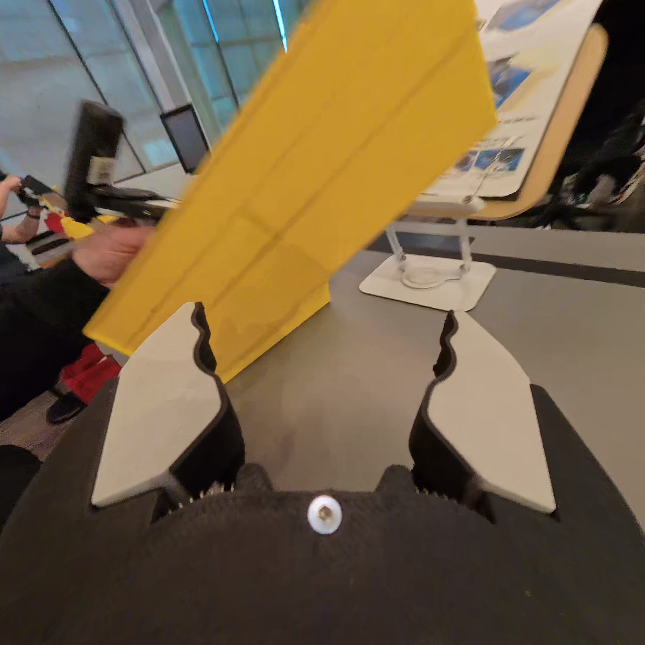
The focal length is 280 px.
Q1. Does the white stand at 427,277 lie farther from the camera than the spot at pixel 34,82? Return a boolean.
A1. false

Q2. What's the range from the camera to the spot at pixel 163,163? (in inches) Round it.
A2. It's about 180 inches away.

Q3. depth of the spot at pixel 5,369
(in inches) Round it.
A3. Around 12 inches.

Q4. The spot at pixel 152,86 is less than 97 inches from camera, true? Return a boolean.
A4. false

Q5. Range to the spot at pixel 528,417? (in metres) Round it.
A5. The spot at pixel 528,417 sits about 0.07 metres away.

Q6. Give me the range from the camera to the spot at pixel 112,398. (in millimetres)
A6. Approximately 75 millimetres.

